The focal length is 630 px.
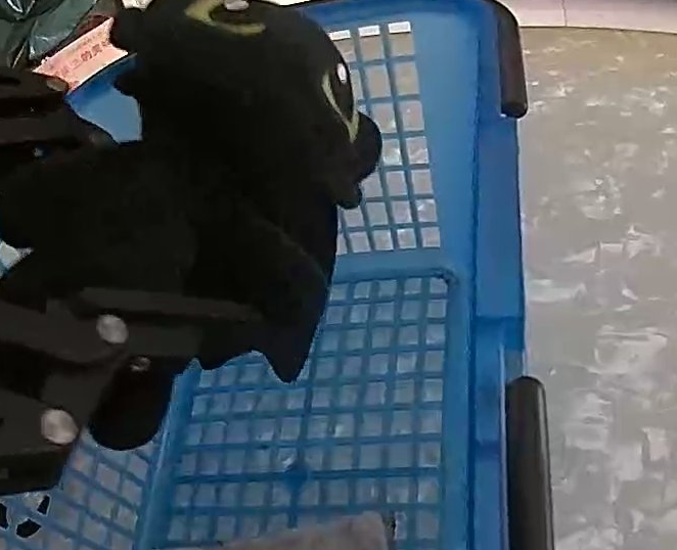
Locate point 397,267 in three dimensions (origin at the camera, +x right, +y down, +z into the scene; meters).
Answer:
(0.028, -0.004, 0.305)

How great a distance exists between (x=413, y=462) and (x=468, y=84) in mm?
145

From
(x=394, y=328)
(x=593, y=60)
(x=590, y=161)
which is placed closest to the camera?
(x=394, y=328)

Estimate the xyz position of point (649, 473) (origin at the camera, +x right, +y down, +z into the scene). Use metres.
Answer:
(0.117, 0.072, 0.205)

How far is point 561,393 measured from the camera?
0.24m

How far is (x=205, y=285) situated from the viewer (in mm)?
170

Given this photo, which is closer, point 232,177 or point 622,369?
point 232,177

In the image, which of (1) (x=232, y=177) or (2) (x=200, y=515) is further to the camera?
(2) (x=200, y=515)

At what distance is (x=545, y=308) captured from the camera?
10.63 inches

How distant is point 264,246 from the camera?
17.0 cm

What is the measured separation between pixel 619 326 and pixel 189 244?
18.7 cm

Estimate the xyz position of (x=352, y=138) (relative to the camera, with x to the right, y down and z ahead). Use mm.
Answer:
(2, -38, 173)

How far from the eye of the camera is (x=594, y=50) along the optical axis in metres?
0.42

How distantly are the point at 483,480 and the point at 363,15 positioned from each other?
0.19 meters

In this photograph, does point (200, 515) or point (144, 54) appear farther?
point (200, 515)

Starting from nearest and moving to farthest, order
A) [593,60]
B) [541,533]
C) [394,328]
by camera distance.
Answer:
1. [541,533]
2. [394,328]
3. [593,60]

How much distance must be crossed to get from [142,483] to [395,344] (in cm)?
12.7

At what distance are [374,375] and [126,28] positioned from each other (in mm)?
176

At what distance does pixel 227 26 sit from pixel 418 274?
17.6 cm

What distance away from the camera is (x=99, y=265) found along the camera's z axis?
0.15 m

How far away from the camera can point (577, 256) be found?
28.7 cm

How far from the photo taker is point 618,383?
0.770 ft

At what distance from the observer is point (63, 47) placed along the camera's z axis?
5.073 feet
